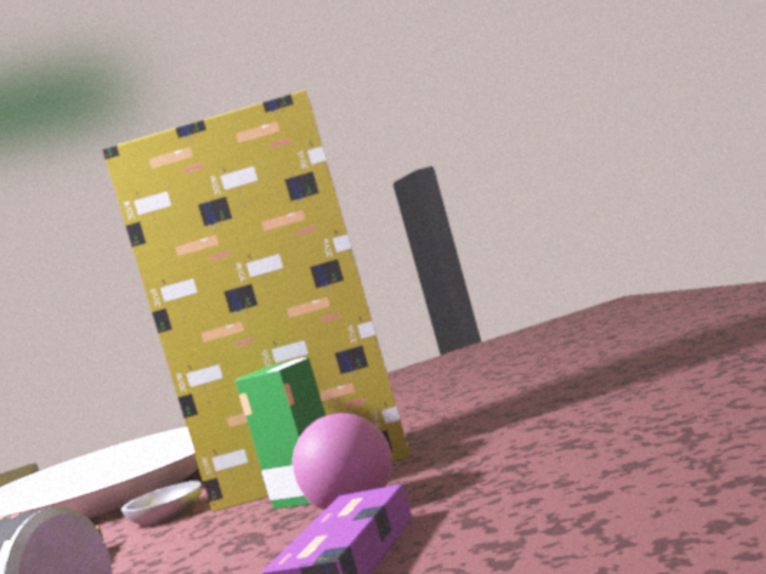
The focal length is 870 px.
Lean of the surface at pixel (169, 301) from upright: 0°
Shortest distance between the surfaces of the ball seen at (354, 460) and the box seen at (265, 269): 2.6 inches
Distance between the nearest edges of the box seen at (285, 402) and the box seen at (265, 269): 0.3 inches
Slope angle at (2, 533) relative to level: 25°
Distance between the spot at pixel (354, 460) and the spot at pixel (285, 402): 3.2 inches
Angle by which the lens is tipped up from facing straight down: 89°
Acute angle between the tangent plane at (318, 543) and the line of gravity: 90°
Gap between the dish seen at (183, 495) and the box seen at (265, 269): 0.4 inches
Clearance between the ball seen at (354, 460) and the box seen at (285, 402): 0.7 inches
